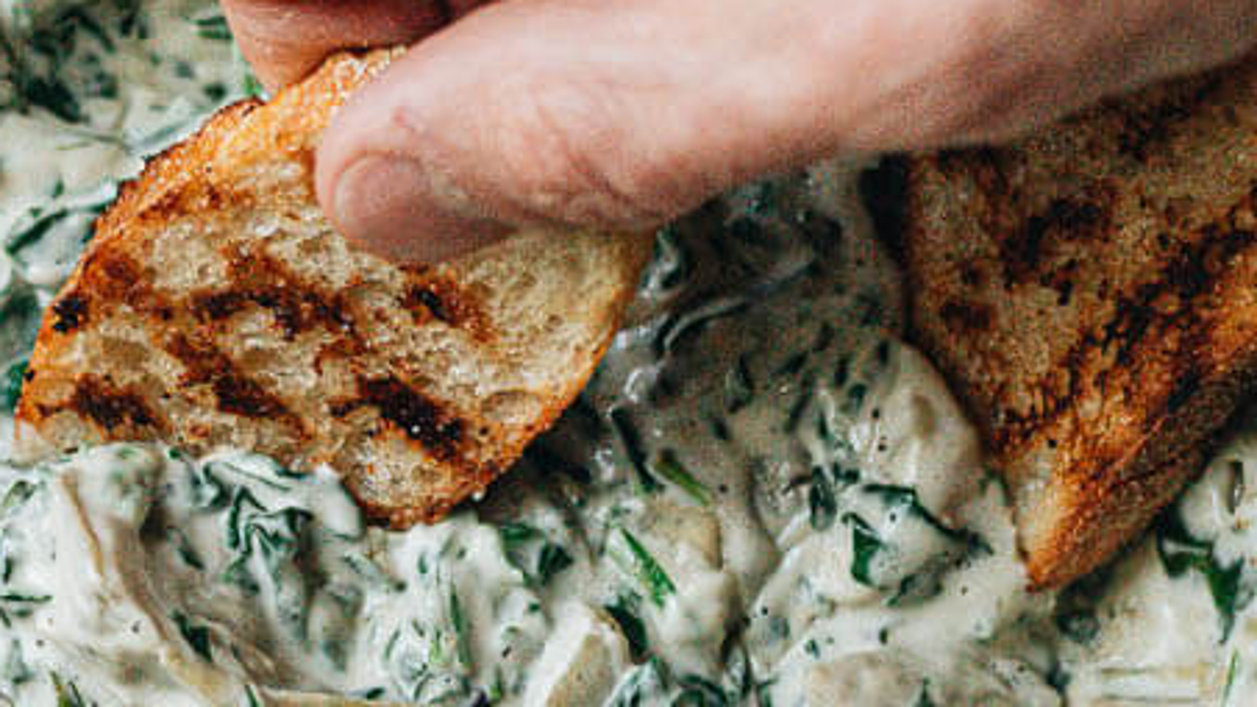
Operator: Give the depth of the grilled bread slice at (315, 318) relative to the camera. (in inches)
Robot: ~17.9 inches.
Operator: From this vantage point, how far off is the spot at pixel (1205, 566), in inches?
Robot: ~18.4 inches.
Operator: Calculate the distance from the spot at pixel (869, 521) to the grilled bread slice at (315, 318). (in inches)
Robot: ~2.5 inches.
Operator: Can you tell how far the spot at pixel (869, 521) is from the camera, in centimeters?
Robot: ~46.6 centimeters.
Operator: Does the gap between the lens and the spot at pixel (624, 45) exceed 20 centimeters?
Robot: Yep.
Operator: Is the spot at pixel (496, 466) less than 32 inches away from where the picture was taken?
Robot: Yep.
